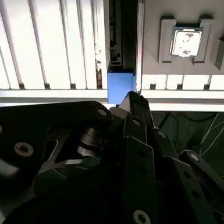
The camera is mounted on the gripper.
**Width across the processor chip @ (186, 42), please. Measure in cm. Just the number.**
3.5

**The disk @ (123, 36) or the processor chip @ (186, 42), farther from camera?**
processor chip

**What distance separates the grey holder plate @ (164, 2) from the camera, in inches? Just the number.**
10.8

